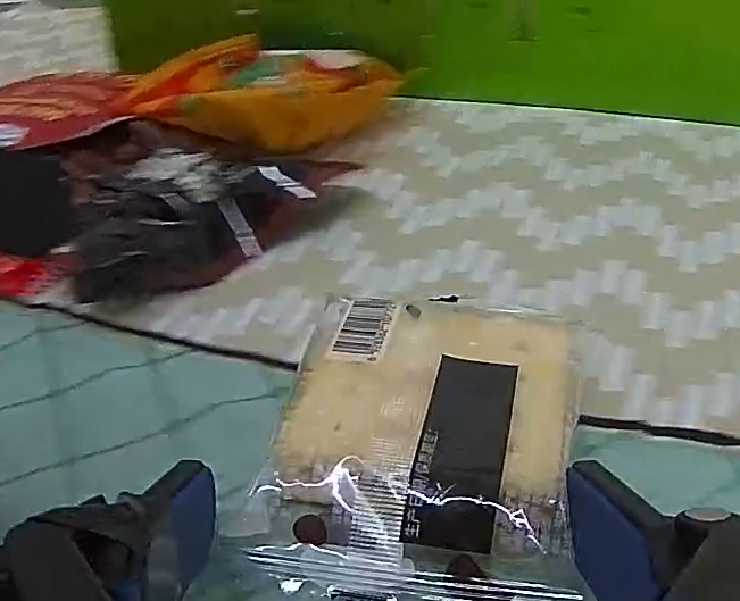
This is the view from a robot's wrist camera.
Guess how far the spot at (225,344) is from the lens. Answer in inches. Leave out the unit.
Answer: 8.6
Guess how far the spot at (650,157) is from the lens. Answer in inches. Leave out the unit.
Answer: 11.0
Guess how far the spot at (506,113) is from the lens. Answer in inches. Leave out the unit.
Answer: 12.3
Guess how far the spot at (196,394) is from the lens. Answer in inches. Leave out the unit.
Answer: 8.0
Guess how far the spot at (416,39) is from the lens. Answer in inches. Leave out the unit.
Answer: 12.3
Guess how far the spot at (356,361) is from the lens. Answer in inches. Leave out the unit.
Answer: 6.2
